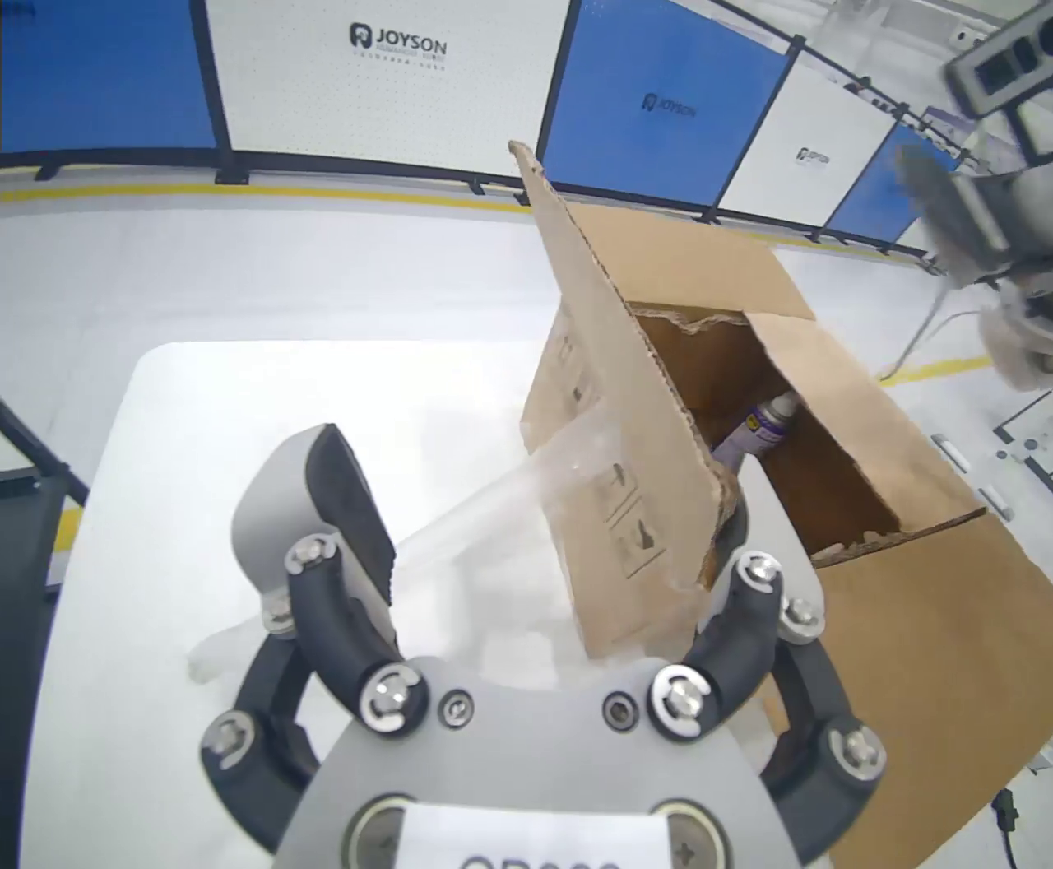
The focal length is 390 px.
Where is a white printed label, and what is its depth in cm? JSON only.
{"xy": [440, 837], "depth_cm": 4.6}
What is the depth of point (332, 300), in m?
1.404
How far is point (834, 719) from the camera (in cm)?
6.6
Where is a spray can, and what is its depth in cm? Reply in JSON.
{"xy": [766, 424], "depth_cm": 39.5}
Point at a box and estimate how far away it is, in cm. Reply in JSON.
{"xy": [681, 324], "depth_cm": 35.6}
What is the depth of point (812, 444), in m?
0.399
